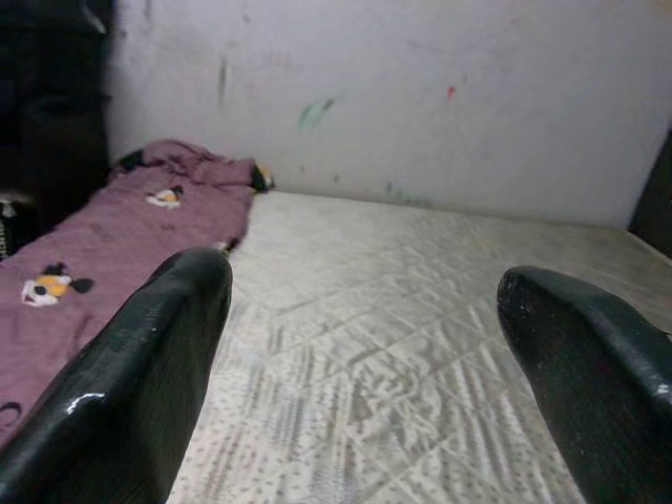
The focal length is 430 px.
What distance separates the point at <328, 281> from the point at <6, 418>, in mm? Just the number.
601
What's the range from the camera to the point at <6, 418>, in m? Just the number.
0.528
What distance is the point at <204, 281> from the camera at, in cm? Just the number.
8.5
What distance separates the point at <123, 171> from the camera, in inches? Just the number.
53.0
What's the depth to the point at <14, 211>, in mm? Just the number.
1165
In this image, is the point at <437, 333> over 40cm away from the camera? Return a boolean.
true
